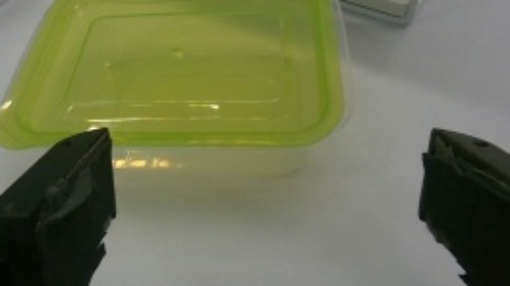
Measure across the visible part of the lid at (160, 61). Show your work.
Actual size ≈ 15.2 cm
Endpoints: (21, 62), (338, 60)
Size in the image = √((338 - 21)² + (62 - 60)²) = 317 px
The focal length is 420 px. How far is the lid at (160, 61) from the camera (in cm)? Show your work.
Depth = focal length · actual size / size in the image = 420 · 15.2 / 317 = 20.1 cm
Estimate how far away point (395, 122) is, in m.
0.225
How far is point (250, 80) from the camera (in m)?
0.195
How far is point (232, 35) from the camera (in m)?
0.212
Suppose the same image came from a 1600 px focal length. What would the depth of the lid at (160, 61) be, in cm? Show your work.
Depth = focal length · actual size / size in the image = 1600 · 15.2 / 317 = 76.7 cm
